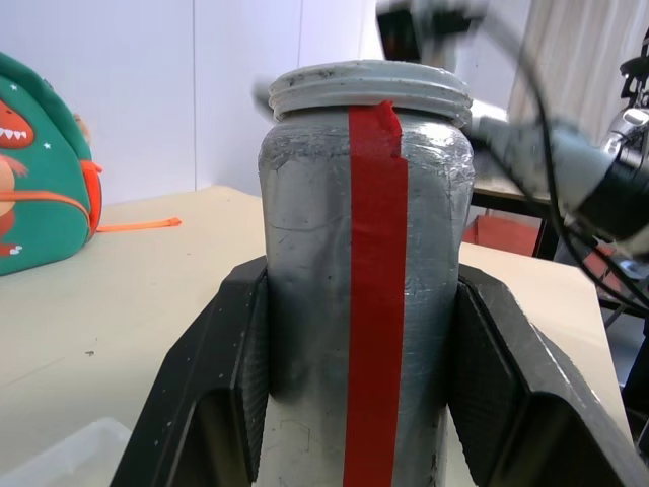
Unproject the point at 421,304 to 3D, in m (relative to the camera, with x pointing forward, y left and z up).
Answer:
(0.072, -0.017, -0.011)

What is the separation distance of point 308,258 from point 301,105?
2.9cm

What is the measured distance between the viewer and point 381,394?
0.239ft

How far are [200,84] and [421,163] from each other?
86.1 cm

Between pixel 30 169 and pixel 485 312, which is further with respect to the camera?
pixel 30 169

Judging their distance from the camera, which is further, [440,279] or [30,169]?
[30,169]

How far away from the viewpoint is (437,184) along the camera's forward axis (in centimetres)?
7.0

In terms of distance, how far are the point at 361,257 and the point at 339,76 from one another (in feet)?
0.104

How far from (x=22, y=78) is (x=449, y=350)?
613 millimetres

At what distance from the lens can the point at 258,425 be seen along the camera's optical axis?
0.235ft

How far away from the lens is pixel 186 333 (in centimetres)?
6.9

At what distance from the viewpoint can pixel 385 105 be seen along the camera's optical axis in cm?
7.0

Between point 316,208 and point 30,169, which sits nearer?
point 316,208

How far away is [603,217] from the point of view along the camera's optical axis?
10.98 inches

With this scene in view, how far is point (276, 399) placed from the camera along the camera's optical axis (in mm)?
84

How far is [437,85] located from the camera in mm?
72

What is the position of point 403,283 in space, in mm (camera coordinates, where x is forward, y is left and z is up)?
(70, -14, -7)

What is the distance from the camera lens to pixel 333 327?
2.86 inches

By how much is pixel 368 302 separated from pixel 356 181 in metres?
0.021

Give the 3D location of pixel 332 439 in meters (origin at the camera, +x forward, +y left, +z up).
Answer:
(0.076, -0.002, -0.037)
